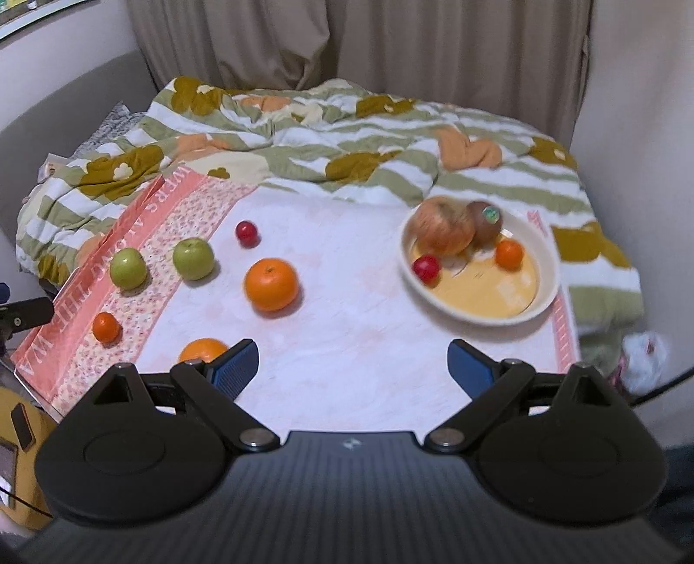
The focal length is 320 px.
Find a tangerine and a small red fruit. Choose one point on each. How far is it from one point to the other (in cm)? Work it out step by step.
Tangerine: at (271, 283), depth: about 31.7 cm
Small red fruit: at (427, 267), depth: about 33.8 cm
Difference across the image: about 16.2 cm
Depth difference = 33.8 - 31.7 = 2.1 cm
Straight-line distance = sqrt(difference across the image^2 + depth difference^2) = sqrt(16.2^2 + 2.1^2) = 16.3 cm
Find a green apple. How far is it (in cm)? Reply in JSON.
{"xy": [194, 257], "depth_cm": 34.4}
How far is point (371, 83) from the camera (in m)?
1.316
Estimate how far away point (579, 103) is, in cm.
96.3
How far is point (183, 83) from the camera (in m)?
1.011
